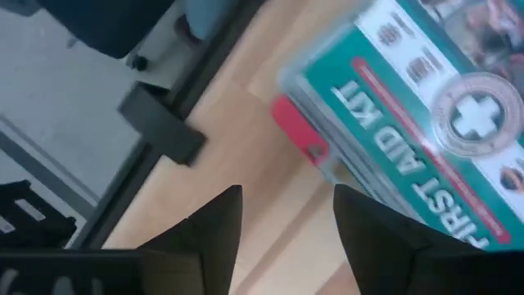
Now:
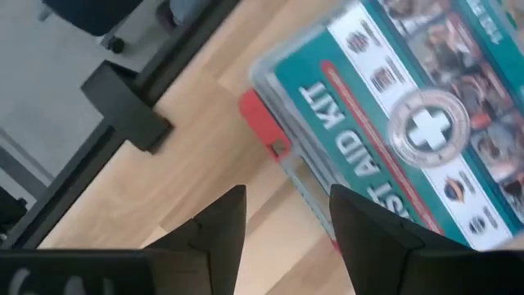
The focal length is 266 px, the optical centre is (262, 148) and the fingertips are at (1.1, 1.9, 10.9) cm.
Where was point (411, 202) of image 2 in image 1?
[463, 196]
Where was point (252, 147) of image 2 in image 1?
[287, 153]
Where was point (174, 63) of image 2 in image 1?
[201, 77]
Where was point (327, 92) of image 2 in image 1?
[361, 89]
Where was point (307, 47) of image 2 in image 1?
[336, 46]
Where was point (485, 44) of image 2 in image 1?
out of view
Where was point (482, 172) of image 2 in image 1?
out of view
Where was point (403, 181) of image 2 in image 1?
[452, 174]
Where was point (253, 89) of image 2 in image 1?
[284, 95]
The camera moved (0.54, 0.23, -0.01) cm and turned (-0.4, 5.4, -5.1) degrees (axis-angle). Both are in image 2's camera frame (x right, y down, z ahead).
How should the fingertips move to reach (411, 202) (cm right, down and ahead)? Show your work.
Match in image 1: (463, 196)
Lens distortion: small, but the point shifts too little to triangulate reliably
Estimated depth ≈ 12.6 cm
Right of the camera = (x - centre x) * depth / focal length = (411 - 262) * 12.6 / 266 = 7.1 cm
Down from the camera = (y - centre y) * depth / focal length = (202 - 148) * 12.6 / 266 = 2.6 cm
Offset = (right, down, depth) - fingertips = (7.1, 2.6, 12.6) - (1.1, 1.9, 10.9) = (6.0, 0.7, 1.7) cm
Between the fingers? no
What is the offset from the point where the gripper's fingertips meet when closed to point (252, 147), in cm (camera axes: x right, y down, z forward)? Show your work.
Match in image 1: (287, 153)
Lens distortion: small
With the camera's turn undone = (287, 153) rotated by (0.4, -5.4, 5.1) degrees = (261, 152)
Parallax in x = 261 - 252 = 9 px, too small to triangulate
Estimated depth ≈ 17.8 cm
Right of the camera = (x - centre x) * depth / focal length = (252 - 262) * 17.8 / 266 = -0.7 cm
Down from the camera = (y - centre y) * depth / focal length = (147 - 148) * 17.8 / 266 = -0.1 cm
Offset = (right, down, depth) - fingertips = (-0.7, -0.1, 17.8) - (1.1, 1.9, 10.9) = (-1.8, -2.0, 6.9) cm
Between the fingers? no
